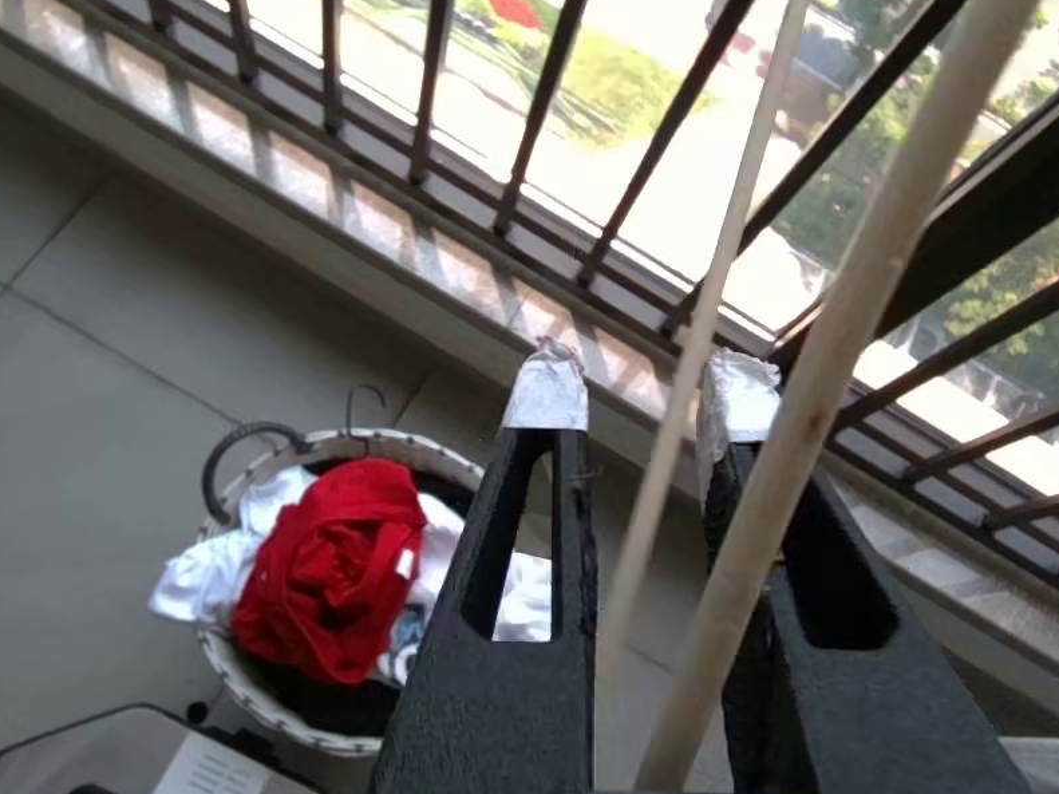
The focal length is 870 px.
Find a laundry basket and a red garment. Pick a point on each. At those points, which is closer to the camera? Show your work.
Laundry basket: at (330, 446), depth ≈ 98.8 cm
Red garment: at (317, 611), depth ≈ 83.7 cm
Comparison: 83.7 < 98.8
Closer: red garment
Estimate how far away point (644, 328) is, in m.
1.100
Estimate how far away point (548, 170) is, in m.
1.044
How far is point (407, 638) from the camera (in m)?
0.910
